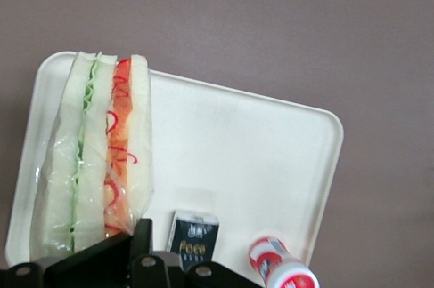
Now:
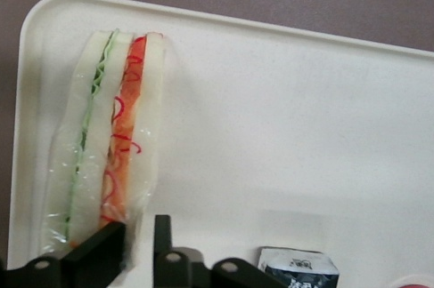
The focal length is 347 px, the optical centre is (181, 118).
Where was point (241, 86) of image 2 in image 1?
[164, 110]
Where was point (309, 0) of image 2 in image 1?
[204, 64]
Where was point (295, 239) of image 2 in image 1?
[196, 206]
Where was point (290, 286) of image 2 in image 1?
[190, 230]
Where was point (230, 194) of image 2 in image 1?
[157, 176]
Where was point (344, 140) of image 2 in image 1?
[224, 144]
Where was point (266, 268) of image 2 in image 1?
[177, 220]
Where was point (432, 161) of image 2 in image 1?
[274, 159]
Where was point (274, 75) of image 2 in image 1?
[184, 105]
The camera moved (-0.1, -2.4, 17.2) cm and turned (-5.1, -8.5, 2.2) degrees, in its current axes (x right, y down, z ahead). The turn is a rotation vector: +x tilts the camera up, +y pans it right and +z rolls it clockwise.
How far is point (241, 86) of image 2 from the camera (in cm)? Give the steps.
Match in image 1: (164, 110)
Lens distortion: small
Corrected for the turn = (164, 110) rotated by (5.1, 8.5, -2.2) degrees = (215, 78)
Shift in x = 215 − 241 = -26 px
Pixels from centre = 215 − 181 = 34 px
Depth = (focal length × move right − pixels from centre × move ahead) / shift = (347 × (-0.1) − 34 × 17.2) / (-26) = (-34.7 − 584.8) / (-26) = -619.5 / (-26) = 23.8 cm
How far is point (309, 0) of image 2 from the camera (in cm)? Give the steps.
Match in image 1: (204, 64)
Lens distortion: small
Corrected for the turn = (204, 64) rotated by (5.1, 8.5, -2.2) degrees = (255, 28)
Shift in x = 255 − 309 = -54 px
Pixels from centre = 255 − 181 = 74 px
Depth = (focal length × move right − pixels from centre × move ahead) / shift = (347 × (-0.1) − 74 × 17.2) / (-54) = (-34.7 − 1272.8) / (-54) = -1307.5 / (-54) = 24.2 cm
